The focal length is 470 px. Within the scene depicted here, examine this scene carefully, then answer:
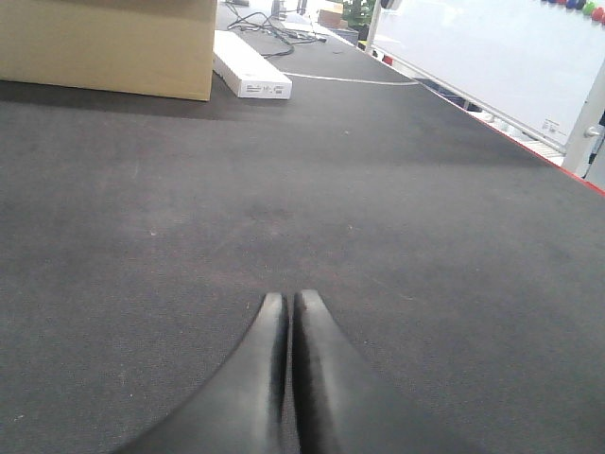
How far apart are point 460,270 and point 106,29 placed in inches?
31.70

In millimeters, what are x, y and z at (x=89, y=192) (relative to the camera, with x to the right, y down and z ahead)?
(-279, -19, 647)

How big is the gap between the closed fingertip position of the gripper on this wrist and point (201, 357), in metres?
0.334

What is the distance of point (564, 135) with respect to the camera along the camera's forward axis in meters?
1.104

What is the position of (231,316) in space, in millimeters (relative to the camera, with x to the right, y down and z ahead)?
(-62, 113, 479)

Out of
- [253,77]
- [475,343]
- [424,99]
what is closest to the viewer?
[475,343]

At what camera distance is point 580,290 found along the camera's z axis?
633mm

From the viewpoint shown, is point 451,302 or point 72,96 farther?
point 72,96

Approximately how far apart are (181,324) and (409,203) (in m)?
0.462

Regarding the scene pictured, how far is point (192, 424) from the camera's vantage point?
0.064 meters

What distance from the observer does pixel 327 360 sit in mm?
84

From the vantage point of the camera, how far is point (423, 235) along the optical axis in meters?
0.694

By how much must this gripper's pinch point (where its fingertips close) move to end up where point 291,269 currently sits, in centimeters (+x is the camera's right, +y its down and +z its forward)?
(-0.1, 4.6, 44.8)

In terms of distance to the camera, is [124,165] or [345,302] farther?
[124,165]

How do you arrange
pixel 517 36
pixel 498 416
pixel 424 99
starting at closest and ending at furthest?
1. pixel 498 416
2. pixel 517 36
3. pixel 424 99

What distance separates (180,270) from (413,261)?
30.5 cm

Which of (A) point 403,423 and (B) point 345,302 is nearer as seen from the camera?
(A) point 403,423

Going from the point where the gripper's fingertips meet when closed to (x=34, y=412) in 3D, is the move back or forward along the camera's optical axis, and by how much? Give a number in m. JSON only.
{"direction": "forward", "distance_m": 0.231}

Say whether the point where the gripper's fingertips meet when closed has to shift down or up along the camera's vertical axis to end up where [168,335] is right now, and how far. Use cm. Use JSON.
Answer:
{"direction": "down", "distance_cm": 9.1}

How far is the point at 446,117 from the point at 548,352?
887 millimetres

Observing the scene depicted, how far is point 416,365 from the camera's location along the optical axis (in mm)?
464

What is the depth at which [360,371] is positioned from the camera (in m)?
0.082

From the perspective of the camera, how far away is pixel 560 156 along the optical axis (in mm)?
1113

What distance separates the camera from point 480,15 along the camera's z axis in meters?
1.366

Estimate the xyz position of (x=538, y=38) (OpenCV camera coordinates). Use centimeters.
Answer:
(61.2, -41.8, 117.5)

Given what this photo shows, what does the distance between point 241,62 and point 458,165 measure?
2.032 ft

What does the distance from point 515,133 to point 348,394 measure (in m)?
1.330
